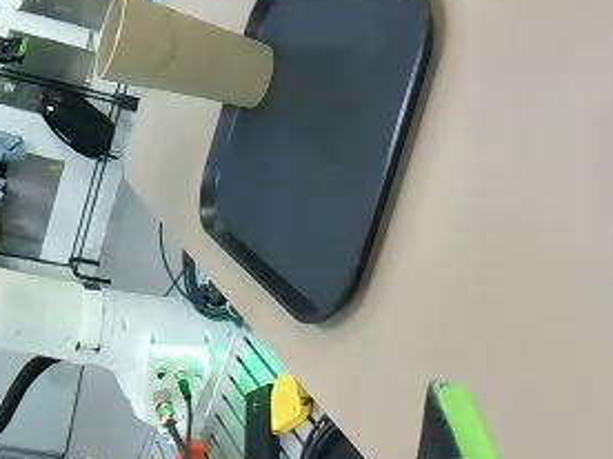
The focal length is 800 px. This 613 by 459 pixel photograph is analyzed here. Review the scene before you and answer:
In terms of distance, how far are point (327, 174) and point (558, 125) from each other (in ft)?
0.791

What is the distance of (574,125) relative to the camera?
0.406m

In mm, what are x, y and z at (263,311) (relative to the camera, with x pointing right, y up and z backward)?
(-36, -70, -682)

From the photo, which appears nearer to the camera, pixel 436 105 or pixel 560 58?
pixel 560 58

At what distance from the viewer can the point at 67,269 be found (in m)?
4.472

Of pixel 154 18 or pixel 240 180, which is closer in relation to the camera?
pixel 154 18

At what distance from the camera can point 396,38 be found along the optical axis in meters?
0.569

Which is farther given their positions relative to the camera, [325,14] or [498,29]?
[325,14]

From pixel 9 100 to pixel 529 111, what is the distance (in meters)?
4.123

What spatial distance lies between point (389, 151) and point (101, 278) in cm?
416.9

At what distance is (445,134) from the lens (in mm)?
505

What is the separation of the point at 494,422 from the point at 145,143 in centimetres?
80.3

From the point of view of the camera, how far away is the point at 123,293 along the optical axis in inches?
42.31

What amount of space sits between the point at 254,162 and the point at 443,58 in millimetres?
277

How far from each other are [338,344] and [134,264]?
358.2 cm

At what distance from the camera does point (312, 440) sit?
0.817m

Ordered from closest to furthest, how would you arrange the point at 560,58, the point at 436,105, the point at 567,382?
the point at 567,382 → the point at 560,58 → the point at 436,105

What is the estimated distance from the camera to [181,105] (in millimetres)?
1008

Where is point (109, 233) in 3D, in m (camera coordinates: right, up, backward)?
(-1.120, -0.030, -4.531)

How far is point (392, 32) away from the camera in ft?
1.884

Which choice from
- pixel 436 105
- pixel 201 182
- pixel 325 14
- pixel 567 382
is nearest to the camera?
pixel 567 382

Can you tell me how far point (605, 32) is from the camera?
394 mm

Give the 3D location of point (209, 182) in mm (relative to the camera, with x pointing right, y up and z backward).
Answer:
(-99, 48, -830)
